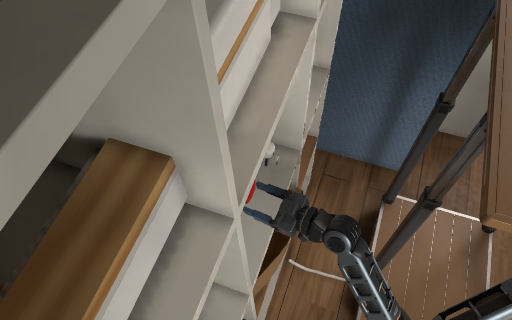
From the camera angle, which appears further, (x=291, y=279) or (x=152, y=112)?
(x=291, y=279)

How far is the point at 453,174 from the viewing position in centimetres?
109.5

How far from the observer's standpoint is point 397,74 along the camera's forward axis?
5.888 feet

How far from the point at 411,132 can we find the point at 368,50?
579 mm

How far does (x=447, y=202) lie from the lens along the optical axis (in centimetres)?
229.1

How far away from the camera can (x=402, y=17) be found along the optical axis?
155.2 centimetres

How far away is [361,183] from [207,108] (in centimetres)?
208.6

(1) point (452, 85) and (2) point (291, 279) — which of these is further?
(2) point (291, 279)

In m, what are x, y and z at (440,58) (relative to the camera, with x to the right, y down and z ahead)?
(0.770, -0.424, 1.647)

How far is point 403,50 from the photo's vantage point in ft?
5.503

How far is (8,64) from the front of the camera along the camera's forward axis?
0.642ft

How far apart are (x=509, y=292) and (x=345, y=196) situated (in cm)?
145.3

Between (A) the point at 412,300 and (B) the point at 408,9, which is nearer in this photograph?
(B) the point at 408,9

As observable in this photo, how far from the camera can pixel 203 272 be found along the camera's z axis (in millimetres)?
610

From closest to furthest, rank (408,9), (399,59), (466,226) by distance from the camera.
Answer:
(408,9) → (399,59) → (466,226)

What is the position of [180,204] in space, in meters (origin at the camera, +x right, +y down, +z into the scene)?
(-0.119, 0.070, 0.622)

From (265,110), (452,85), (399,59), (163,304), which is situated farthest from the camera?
(399,59)

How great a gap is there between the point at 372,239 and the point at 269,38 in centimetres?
150.5

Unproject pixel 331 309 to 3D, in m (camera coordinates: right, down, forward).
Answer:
(0.384, 0.760, 2.005)

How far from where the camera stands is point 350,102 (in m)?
2.053

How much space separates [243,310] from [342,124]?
4.519 feet

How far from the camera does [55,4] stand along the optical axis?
21.9 cm

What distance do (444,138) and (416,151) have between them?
977 millimetres
